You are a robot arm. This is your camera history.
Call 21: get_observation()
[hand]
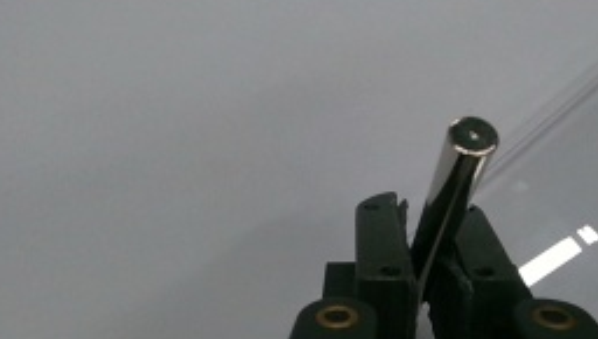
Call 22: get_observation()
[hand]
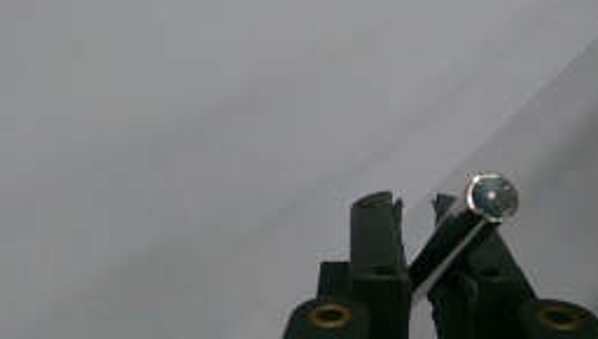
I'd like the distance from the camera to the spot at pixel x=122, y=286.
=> Approx. 7.2 inches
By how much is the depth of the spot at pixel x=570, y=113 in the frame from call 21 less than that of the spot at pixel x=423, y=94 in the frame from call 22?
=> 2.9 inches
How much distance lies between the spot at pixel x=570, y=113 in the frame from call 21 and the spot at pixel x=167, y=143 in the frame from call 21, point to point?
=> Approx. 4.9 inches
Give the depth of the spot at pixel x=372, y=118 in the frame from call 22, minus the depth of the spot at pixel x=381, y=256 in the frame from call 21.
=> 5.4 inches
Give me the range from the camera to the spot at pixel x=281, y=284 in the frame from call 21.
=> Approx. 4.9 inches
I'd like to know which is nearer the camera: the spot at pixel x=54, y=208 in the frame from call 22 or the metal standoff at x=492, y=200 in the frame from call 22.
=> The metal standoff at x=492, y=200 in the frame from call 22
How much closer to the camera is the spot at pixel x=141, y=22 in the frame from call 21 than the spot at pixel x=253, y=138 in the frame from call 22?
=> 1.3 inches
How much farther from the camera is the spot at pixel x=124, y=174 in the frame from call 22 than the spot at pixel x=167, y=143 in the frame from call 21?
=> 2.3 inches
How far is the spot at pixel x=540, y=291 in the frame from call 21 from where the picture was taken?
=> Approx. 4.6 inches
